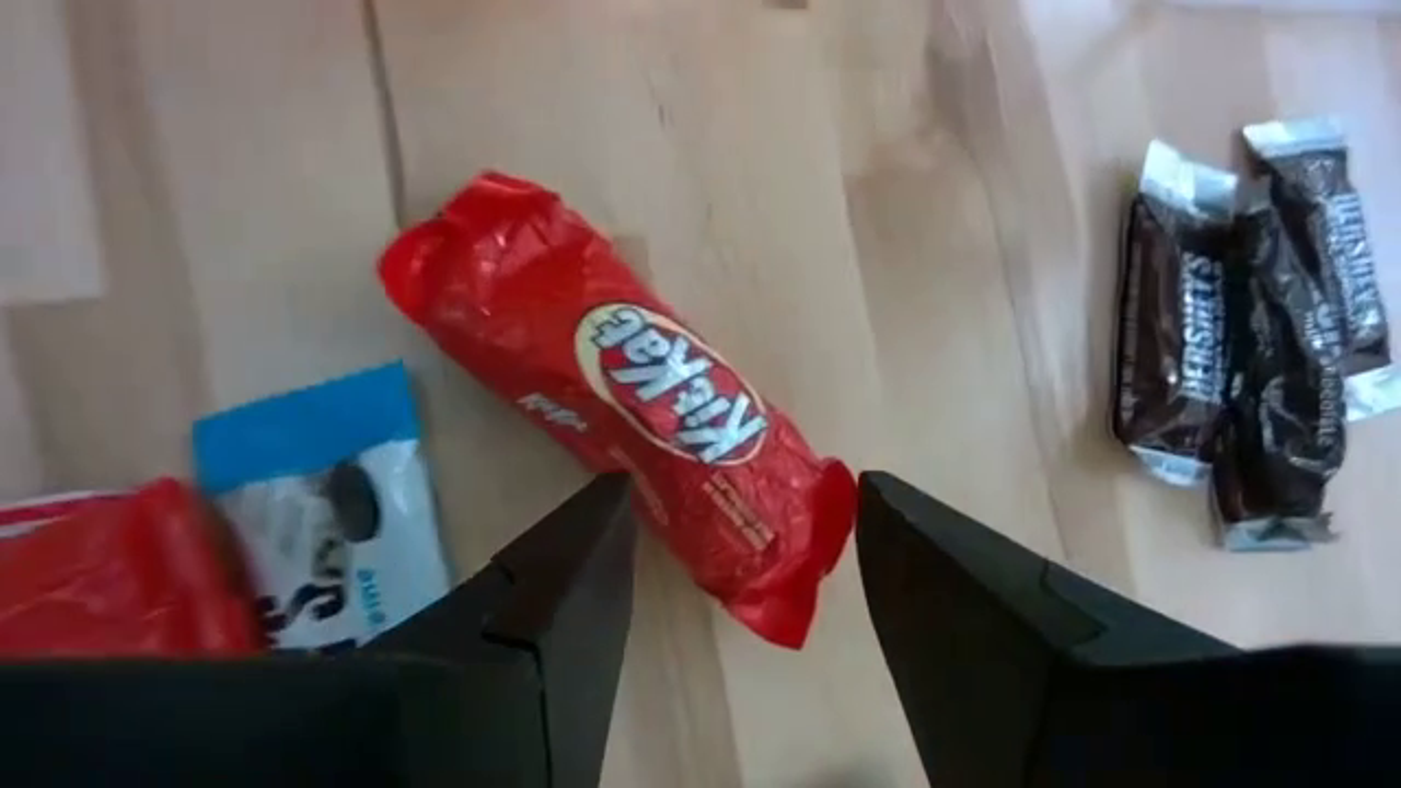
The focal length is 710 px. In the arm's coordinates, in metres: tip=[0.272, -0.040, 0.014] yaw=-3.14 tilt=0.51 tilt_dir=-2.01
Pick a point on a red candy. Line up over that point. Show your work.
Red candy: pixel (624, 416)
Where the gripper would land: (757, 510)
Error right in the picture ≈ -0.021 m
Error up in the picture ≈ 0.015 m
Picture right, in the arm's axes = (cos(yaw), sin(yaw)) = (cos(-3.14), sin(-3.14)) = (-1.000, -0.002)
Picture up, in the arm's axes = (-sin(yaw), cos(yaw)) = (0.002, -1.000)
Move = error right · picture right + error up · picture up = -0.021 · (-1.000, -0.002) + 0.015 · (0.002, -1.000) = (0.021, -0.015) m
Goal = tip + move = (0.272, -0.040) + (0.021, -0.015) = (0.293, -0.055) m
Length of the move = √(0.021² + (-0.015)²) = 0.026 m
Lined up already (within 0.02 m)? 0.026 ≥ 0.02, so no
